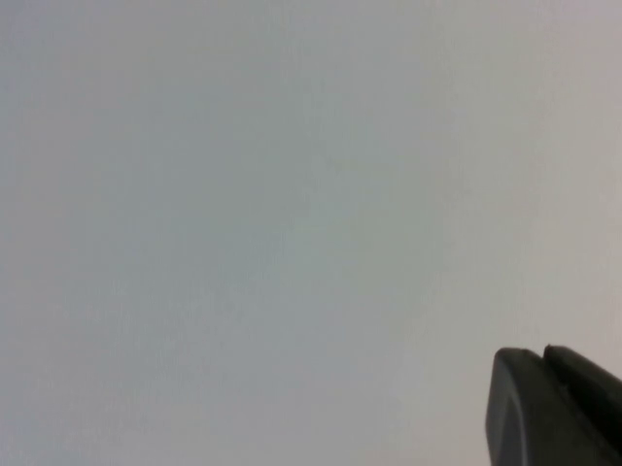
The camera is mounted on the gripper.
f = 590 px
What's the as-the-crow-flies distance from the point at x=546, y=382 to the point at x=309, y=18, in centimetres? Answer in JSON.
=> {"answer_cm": 43.4}
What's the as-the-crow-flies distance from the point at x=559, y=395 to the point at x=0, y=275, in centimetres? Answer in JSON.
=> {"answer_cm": 51.5}
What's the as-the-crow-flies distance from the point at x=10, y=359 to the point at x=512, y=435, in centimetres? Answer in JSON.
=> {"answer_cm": 51.8}
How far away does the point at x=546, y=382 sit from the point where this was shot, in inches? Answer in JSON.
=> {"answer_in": 3.8}
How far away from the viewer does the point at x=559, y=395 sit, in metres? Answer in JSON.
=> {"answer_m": 0.091}
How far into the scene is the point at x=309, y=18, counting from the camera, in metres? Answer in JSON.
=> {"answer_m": 0.478}
